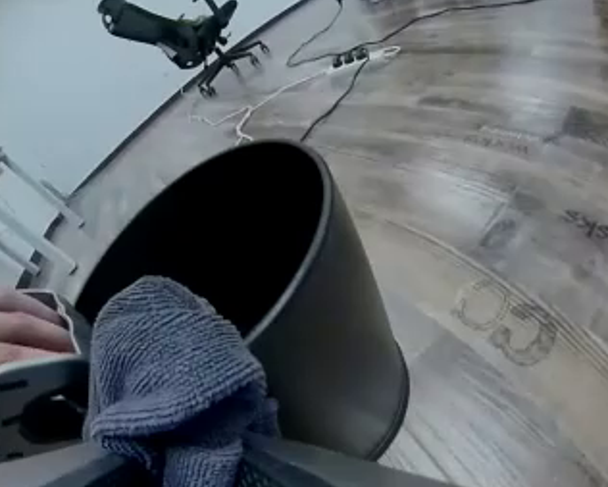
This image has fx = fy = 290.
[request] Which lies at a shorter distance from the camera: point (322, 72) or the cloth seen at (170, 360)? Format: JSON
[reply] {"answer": "cloth seen at (170, 360)"}
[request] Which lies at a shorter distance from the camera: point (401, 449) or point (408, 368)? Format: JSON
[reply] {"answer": "point (401, 449)"}
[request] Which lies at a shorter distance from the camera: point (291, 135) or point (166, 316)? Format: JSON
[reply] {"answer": "point (166, 316)"}
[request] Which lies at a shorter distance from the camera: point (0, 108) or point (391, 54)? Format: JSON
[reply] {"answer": "point (391, 54)"}
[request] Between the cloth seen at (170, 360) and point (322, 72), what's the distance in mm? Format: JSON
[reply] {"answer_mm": 1272}
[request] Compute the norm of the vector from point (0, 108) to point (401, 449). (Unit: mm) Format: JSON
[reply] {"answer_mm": 4128}
